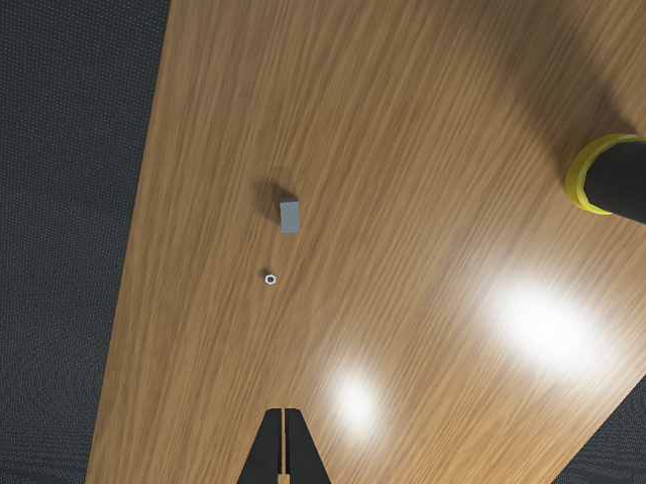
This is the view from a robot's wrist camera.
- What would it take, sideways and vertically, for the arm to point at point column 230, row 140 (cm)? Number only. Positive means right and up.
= -5.8, +7.5
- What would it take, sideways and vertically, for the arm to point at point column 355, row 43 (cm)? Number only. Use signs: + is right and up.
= +7.6, +17.2
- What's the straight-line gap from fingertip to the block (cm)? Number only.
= 29.3
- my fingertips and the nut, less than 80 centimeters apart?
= yes
